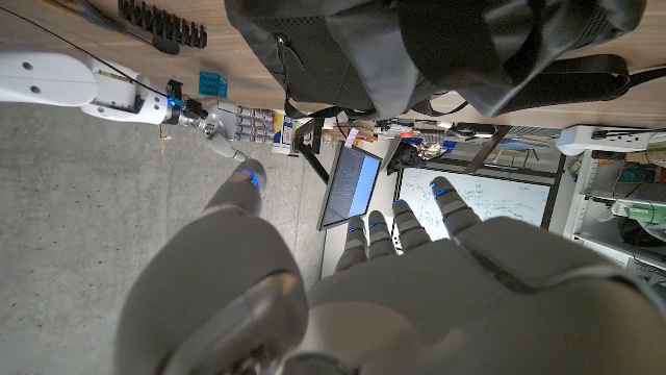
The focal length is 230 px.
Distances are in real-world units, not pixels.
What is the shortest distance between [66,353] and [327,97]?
3.616 ft

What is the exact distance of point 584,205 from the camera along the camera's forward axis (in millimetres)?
1843

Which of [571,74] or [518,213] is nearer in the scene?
[571,74]

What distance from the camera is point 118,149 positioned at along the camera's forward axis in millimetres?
803

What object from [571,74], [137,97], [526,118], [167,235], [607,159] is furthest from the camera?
[607,159]

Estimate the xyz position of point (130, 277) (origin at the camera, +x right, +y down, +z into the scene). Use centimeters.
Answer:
(-78.5, 27.8, 88.9)

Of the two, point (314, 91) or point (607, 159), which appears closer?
point (314, 91)

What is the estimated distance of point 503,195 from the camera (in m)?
1.97

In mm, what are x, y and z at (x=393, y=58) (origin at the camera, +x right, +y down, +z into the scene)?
(45, -96, 173)

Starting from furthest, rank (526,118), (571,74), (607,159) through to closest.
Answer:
(607,159), (526,118), (571,74)

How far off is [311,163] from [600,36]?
1098 mm

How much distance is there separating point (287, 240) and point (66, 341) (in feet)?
4.30

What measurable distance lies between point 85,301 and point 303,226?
5.011 feet

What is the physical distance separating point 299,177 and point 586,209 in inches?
91.68

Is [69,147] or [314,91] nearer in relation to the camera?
[314,91]

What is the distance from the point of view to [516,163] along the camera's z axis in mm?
1983

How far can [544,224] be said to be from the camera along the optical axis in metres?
1.88

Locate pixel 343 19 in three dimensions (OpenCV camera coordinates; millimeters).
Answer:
(6, -98, 137)

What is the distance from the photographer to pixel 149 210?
0.92 metres

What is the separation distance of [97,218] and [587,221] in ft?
9.86

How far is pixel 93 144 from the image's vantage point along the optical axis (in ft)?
2.43

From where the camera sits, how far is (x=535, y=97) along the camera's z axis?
36.8 centimetres

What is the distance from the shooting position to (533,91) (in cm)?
37.0
